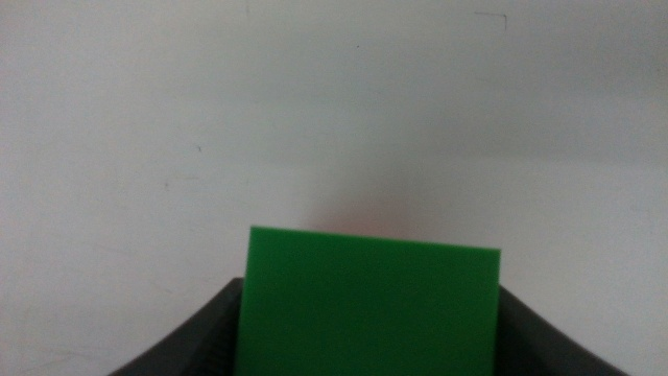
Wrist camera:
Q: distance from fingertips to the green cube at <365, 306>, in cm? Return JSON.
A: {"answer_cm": 2.4}
